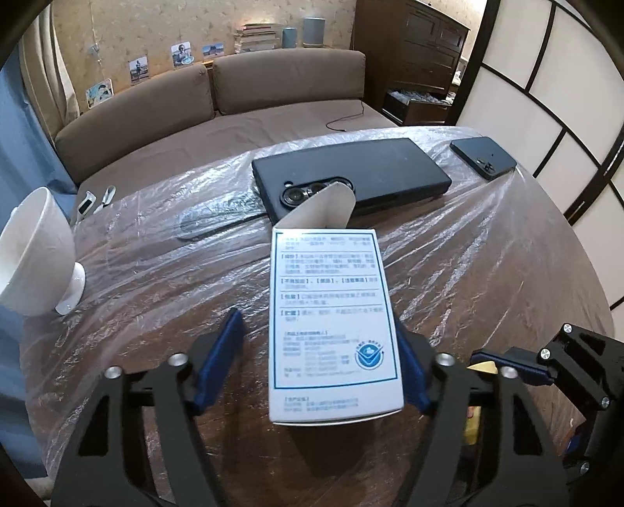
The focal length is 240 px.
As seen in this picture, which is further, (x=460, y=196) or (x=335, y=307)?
(x=460, y=196)

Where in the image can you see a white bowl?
[35,254]

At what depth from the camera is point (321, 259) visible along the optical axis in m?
0.095

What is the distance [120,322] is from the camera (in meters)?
0.115

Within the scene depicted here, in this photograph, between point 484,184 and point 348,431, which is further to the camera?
point 484,184

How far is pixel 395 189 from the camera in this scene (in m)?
0.167

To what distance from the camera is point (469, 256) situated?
161 mm

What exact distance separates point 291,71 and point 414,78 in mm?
972

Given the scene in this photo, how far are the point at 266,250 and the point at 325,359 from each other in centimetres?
9.0

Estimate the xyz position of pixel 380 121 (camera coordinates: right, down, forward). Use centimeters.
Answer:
(42.6, -81.3, 126.5)

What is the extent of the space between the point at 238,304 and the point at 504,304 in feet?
0.639

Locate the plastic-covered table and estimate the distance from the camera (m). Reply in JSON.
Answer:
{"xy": [468, 250], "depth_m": 0.164}

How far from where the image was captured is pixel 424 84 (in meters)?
1.411

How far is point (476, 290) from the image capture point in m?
0.146

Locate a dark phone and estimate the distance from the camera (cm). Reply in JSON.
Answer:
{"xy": [484, 156], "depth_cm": 24.6}

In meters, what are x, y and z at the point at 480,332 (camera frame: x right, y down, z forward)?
(0.118, 0.054, 0.129)

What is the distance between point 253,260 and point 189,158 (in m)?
1.048

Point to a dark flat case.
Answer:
(351, 179)

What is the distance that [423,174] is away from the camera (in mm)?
182

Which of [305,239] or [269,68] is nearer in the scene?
[305,239]

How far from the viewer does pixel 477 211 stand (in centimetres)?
19.1

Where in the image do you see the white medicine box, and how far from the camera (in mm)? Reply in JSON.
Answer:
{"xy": [332, 324], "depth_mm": 83}
